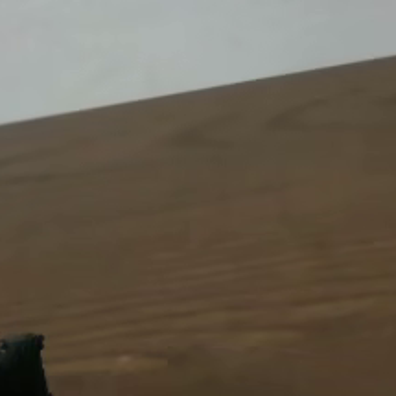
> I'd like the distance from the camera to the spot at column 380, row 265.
Approximately 354 mm.
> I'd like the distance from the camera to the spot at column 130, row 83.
Approximately 617 mm.
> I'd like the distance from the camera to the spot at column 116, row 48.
Approximately 596 mm.
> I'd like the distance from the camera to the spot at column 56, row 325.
Approximately 381 mm.
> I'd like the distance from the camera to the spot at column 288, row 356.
Approximately 317 mm.
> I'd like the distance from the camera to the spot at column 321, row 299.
Approximately 344 mm.
